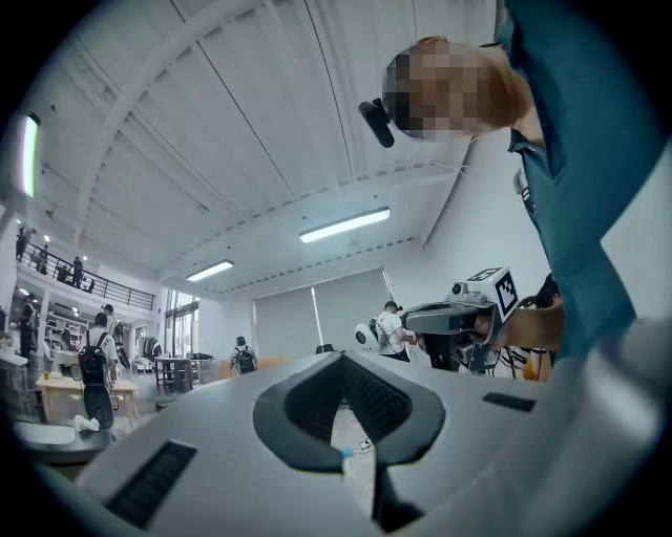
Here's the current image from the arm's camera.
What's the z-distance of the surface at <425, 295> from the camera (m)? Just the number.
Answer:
3.10
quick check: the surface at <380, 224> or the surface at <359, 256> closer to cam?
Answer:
surface at <380, 224>
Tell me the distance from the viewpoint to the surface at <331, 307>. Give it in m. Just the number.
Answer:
3.54
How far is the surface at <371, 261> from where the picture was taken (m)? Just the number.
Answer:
3.49
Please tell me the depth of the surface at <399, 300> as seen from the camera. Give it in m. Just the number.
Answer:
3.20
